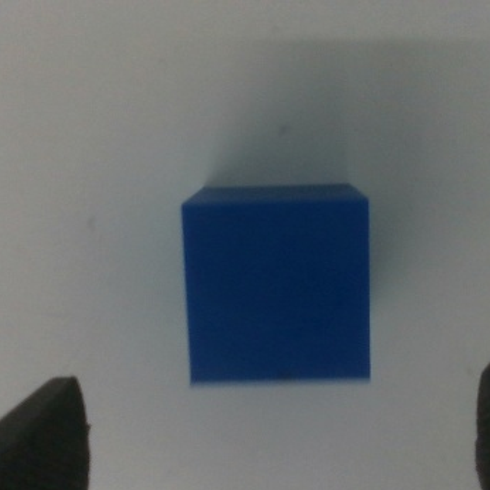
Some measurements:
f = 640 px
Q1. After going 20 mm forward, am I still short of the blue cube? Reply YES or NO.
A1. YES

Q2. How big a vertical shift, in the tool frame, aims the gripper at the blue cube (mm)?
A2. About 1 mm up.

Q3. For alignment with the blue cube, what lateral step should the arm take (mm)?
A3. Should be 2 mm left.

